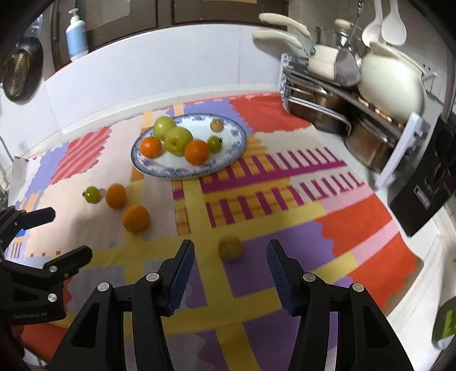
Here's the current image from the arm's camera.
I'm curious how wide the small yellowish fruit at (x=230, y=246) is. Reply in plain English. The small yellowish fruit at (x=230, y=246) is approximately 0.025 m in width.
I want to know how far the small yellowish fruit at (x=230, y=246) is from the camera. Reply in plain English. The camera sees the small yellowish fruit at (x=230, y=246) at a depth of 0.166 m.
